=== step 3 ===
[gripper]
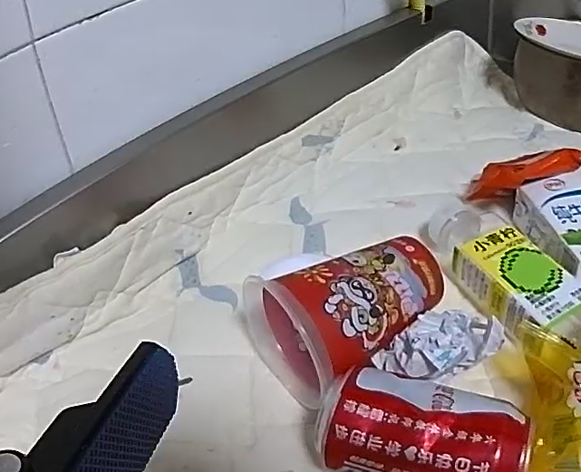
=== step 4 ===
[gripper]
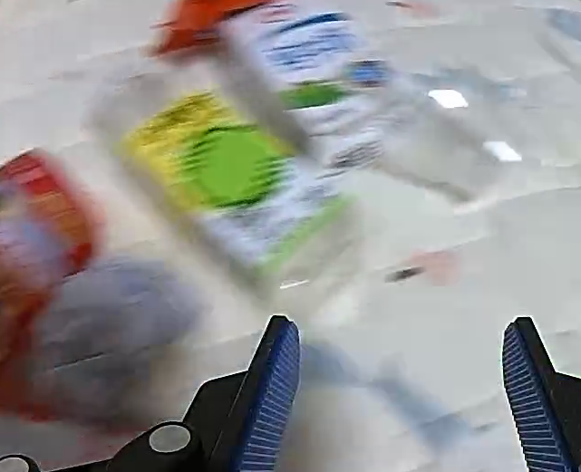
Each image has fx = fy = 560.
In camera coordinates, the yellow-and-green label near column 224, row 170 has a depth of 9.3 inches.
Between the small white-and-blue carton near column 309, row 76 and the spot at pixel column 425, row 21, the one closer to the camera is the small white-and-blue carton near column 309, row 76.
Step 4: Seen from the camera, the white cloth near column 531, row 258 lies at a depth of 10.3 inches.
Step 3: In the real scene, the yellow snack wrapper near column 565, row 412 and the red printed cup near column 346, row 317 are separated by 5.4 inches, point to point.
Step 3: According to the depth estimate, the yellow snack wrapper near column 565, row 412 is 10.5 inches from the camera.
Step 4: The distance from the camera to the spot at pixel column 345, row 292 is 10.0 inches.
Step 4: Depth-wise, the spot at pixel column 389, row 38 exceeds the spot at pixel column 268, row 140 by 4.2 inches.
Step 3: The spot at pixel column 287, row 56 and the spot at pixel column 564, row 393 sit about 15.6 inches from each other.
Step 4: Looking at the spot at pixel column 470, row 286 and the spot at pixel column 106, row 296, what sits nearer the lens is the spot at pixel column 106, row 296.
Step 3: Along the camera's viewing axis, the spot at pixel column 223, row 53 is 18.6 inches out.
